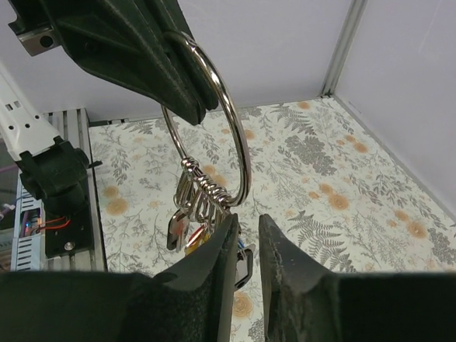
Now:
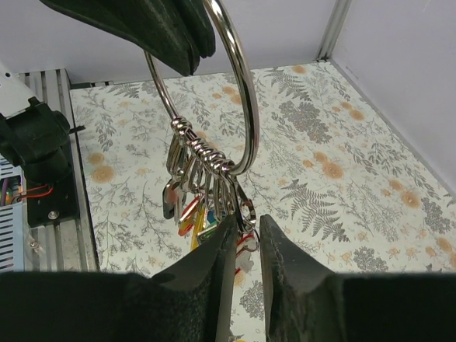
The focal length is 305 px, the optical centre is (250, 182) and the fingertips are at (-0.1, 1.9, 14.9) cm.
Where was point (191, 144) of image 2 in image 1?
[198, 180]
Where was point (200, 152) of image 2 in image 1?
[205, 187]
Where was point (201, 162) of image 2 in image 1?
[206, 195]
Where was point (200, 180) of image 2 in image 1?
[205, 211]
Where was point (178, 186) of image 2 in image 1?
[185, 216]
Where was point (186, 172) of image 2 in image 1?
[192, 204]
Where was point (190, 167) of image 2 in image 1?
[197, 200]
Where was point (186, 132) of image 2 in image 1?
[193, 169]
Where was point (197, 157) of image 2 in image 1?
[203, 191]
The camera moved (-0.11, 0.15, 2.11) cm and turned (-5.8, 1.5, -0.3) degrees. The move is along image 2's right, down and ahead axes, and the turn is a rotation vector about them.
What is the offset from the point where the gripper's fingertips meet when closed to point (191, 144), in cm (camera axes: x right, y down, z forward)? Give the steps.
In image 1: (198, 180)
Lens distortion: small
Corrected for the turn = (198, 180) rotated by (5.8, -1.5, 0.3) degrees = (189, 149)
Shift in y = 149 − 144 = 5 px, too small to triangulate
Depth by eye ≈ 15.2 cm
Right of the camera = (x − centre x) × depth ÷ focal length = (191 − 250) × 15.2 ÷ 305 = -2.9 cm
Down from the camera = (y − centre y) × depth ÷ focal length = (144 − 182) × 15.2 ÷ 305 = -1.9 cm
Offset = (right, down, depth) − fingertips = (-2.9, -1.9, 15.2) − (-0.1, 1.9, 14.9) = (-2.8, -3.8, 0.3) cm
Would the fingertips close on that exact spot? no
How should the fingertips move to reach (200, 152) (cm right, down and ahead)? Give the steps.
In image 1: (205, 187)
Lens distortion: small
Corrected for the turn = (205, 187) rotated by (5.8, -1.5, 0.3) degrees = (197, 156)
Shift in y = 156 − 152 = 4 px, too small to triangulate
Depth by eye ≈ 14.9 cm
Right of the camera = (x − centre x) × depth ÷ focal length = (200 − 250) × 14.9 ÷ 305 = -2.4 cm
Down from the camera = (y − centre y) × depth ÷ focal length = (152 − 182) × 14.9 ÷ 305 = -1.5 cm
Offset = (right, down, depth) − fingertips = (-2.4, -1.5, 14.9) − (-0.1, 1.9, 14.9) = (-2.3, -3.4, 0.0) cm
Would the fingertips close on that exact spot? no
